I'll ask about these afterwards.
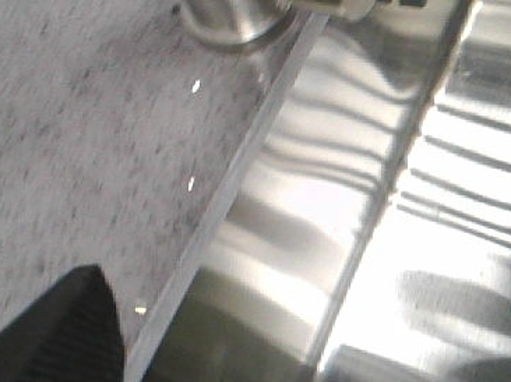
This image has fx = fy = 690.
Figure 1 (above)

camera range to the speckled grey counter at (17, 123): 0.30 m.
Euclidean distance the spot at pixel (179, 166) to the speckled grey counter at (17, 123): 0.08 m.
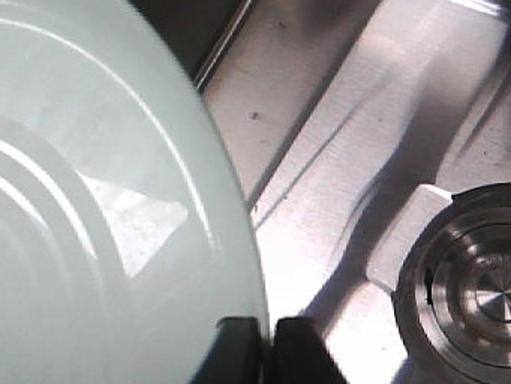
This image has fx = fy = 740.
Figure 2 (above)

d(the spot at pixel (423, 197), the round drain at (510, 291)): 0.08 m.
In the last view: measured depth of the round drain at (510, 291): 0.42 m.
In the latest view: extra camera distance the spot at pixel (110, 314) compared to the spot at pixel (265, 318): 0.02 m.
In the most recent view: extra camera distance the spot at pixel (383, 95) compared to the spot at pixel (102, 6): 0.36 m.
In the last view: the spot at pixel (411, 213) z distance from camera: 0.47 m.
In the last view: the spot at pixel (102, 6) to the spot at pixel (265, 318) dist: 0.06 m.
